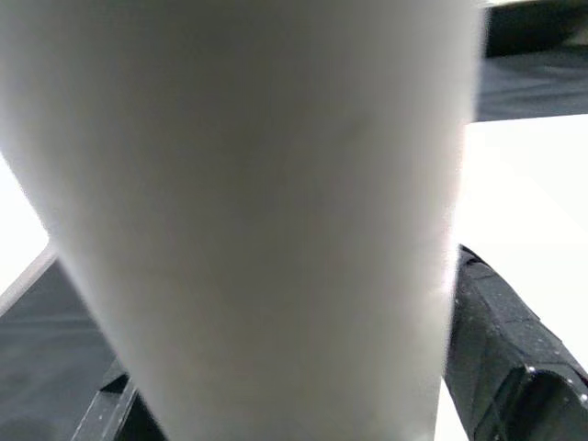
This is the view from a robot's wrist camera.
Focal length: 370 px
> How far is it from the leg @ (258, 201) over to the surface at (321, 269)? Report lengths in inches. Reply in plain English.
The leg @ (258, 201) and the surface at (321, 269) sit about 0.5 in from each other.
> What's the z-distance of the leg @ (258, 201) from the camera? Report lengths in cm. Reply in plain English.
From the viewpoint of this photo, the leg @ (258, 201) is 4.1 cm away.
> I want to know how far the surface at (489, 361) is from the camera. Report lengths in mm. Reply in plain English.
The camera sees the surface at (489, 361) at a depth of 62 mm.
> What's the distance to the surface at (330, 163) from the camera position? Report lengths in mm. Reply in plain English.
The distance from the camera to the surface at (330, 163) is 39 mm.
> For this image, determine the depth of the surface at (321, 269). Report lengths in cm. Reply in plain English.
In camera coordinates, the surface at (321, 269) has a depth of 4.5 cm.
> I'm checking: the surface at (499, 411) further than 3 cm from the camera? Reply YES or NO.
YES
